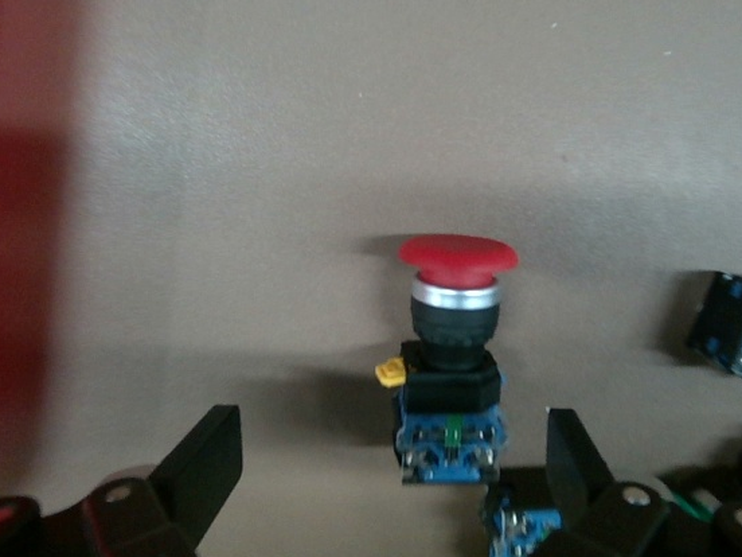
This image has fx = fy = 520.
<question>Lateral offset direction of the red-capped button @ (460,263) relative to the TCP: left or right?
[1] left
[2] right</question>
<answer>[2]</answer>
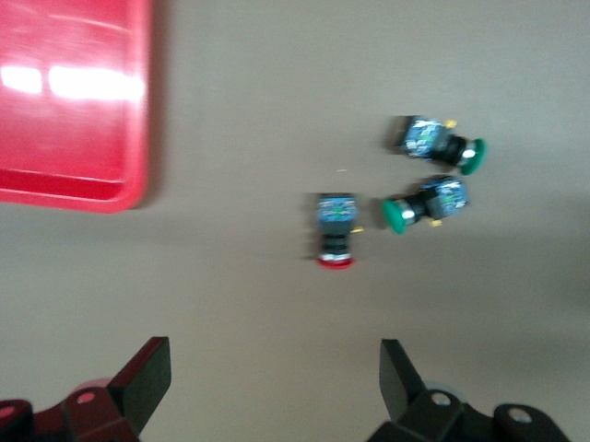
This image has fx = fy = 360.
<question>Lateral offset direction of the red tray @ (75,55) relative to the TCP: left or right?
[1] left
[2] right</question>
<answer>[1]</answer>
